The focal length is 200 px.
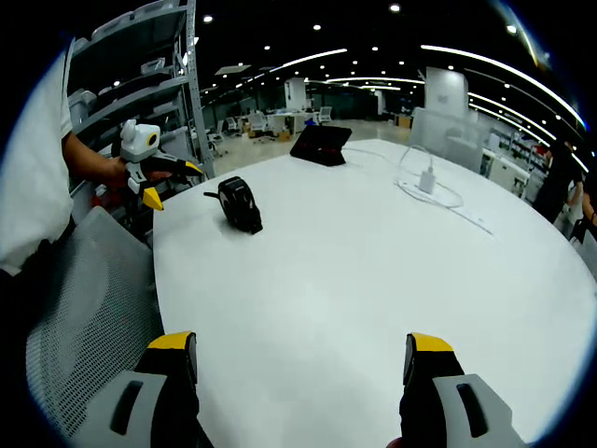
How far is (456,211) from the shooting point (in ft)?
1.167

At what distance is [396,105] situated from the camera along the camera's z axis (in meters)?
4.363

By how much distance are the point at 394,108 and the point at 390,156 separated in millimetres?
5743

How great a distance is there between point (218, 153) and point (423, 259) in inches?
169.21

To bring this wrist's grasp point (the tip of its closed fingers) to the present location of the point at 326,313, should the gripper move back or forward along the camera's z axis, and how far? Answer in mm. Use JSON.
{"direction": "forward", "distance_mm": 85}

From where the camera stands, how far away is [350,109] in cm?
496.9

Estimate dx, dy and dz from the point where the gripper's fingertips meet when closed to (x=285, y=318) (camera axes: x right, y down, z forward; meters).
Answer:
(-0.020, 0.029, 0.082)

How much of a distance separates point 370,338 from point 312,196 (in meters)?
0.313

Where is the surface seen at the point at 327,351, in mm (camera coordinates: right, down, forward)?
(28, 114, 174)

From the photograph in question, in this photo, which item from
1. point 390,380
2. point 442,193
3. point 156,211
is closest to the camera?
point 390,380

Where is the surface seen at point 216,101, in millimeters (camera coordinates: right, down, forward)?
(-2437, -3989, 4373)

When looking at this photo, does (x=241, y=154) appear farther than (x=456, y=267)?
Yes

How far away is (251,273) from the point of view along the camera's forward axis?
263mm

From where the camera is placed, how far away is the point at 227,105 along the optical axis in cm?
458.4

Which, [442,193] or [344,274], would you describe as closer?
[344,274]

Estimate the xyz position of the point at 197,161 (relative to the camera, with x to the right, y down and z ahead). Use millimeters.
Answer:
(-646, -476, 1052)

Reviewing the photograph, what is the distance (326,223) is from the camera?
13.51 inches

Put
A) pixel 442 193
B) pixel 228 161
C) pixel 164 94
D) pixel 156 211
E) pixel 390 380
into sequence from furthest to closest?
pixel 228 161
pixel 164 94
pixel 156 211
pixel 442 193
pixel 390 380

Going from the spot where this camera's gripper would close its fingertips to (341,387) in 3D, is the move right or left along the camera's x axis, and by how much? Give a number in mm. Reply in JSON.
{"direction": "right", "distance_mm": 35}

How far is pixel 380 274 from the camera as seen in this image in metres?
0.246

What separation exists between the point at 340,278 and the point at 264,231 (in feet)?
0.513

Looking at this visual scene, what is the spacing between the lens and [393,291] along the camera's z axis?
223 mm

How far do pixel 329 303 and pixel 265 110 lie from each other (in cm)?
612.7

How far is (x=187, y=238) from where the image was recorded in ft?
1.129

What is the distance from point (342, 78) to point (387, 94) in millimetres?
1481

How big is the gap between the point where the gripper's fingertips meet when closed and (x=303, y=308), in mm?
94

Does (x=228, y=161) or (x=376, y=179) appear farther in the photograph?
(x=228, y=161)
